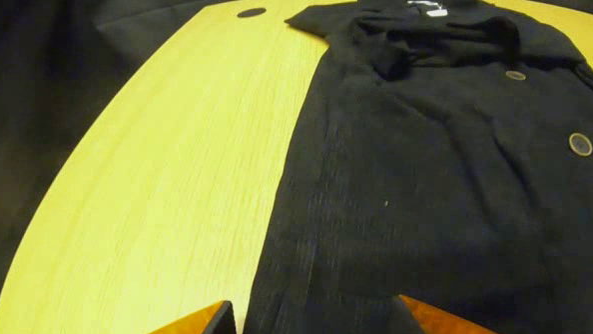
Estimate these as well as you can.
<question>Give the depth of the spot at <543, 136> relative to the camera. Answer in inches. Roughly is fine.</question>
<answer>roughly 7 inches</answer>
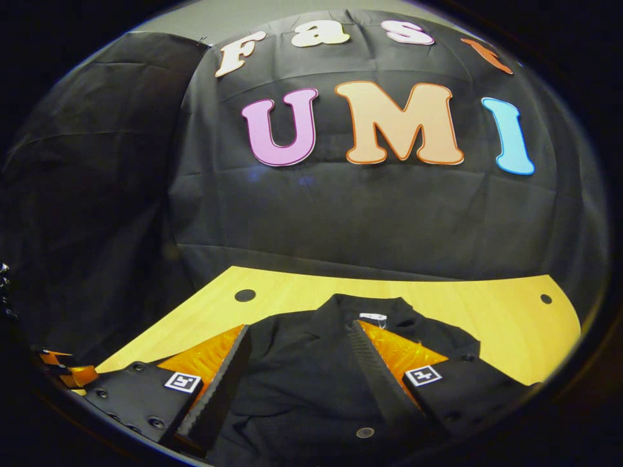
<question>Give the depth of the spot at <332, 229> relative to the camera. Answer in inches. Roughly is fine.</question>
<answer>roughly 27 inches</answer>
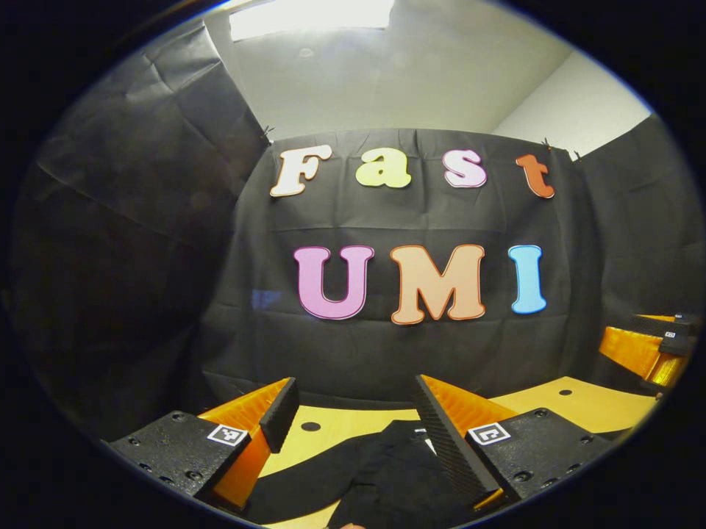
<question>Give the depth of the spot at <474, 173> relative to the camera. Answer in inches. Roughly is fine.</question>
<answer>roughly 30 inches</answer>
